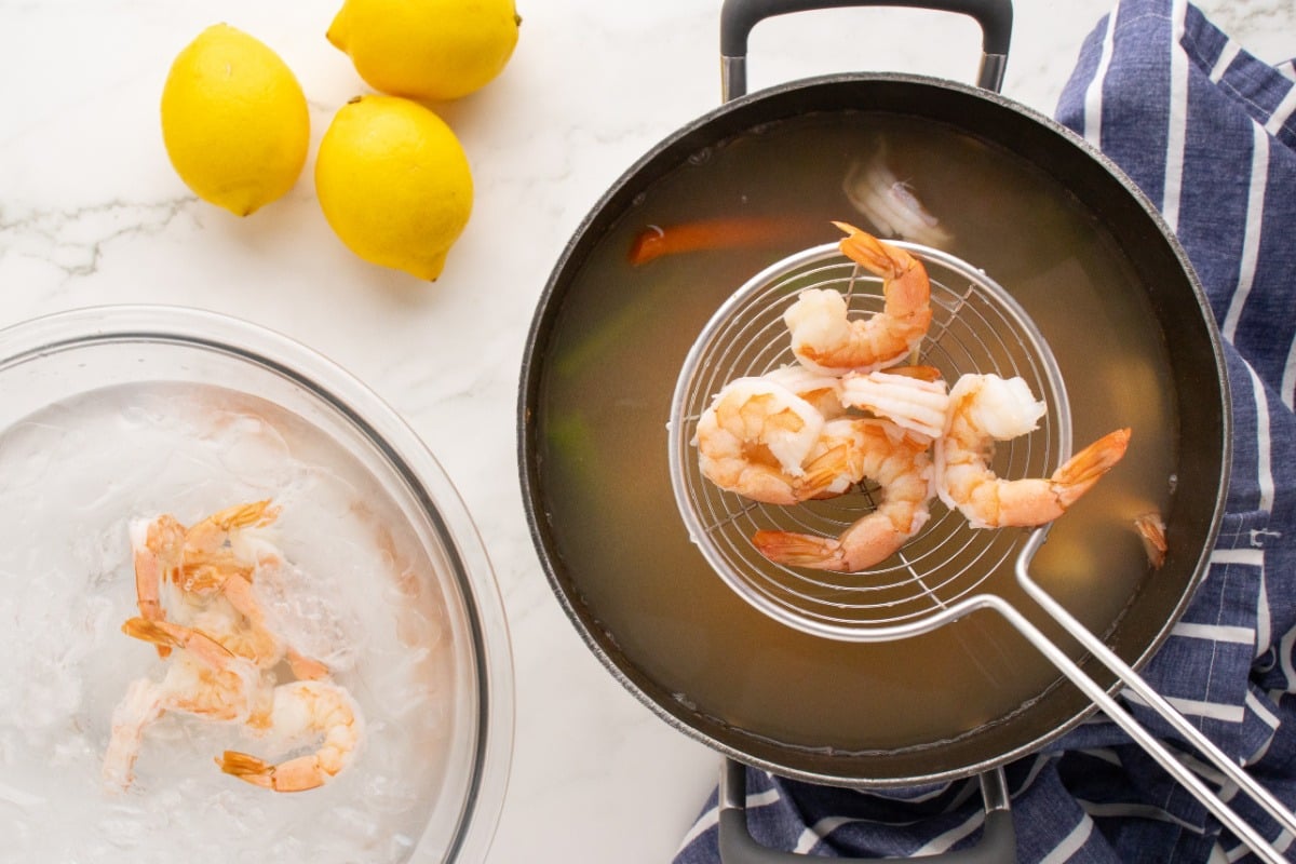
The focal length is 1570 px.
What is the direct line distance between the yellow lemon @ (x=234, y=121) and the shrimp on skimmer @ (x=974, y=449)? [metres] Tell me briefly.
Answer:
I'd say 0.337 meters.
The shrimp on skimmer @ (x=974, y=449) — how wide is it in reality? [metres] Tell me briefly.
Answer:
Close to 0.056 meters.
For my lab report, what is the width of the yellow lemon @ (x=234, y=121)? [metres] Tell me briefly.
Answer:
Best guess: 0.063 meters.
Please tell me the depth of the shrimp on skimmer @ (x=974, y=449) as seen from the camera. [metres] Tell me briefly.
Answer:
Somewhere near 0.603 meters.
